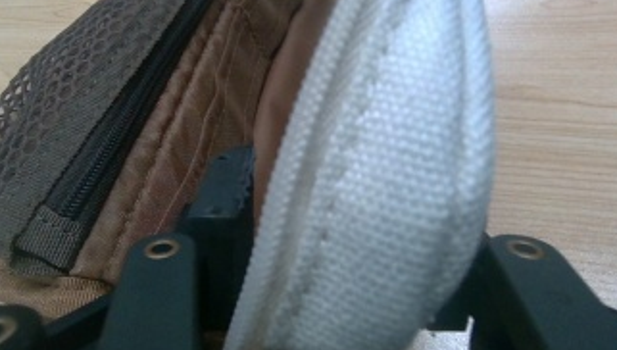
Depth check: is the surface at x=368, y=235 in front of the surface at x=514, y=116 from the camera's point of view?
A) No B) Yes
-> B
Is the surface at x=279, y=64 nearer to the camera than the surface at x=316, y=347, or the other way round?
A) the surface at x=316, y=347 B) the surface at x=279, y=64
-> A
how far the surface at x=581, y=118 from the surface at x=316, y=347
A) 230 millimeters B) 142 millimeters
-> B
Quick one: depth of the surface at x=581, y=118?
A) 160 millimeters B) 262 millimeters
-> A
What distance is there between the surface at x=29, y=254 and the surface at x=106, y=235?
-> 16 millimeters
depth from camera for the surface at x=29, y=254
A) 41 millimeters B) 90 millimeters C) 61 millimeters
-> B
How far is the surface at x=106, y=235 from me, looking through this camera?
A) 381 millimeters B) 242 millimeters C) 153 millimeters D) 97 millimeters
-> D
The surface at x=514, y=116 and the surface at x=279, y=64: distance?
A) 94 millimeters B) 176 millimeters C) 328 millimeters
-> A
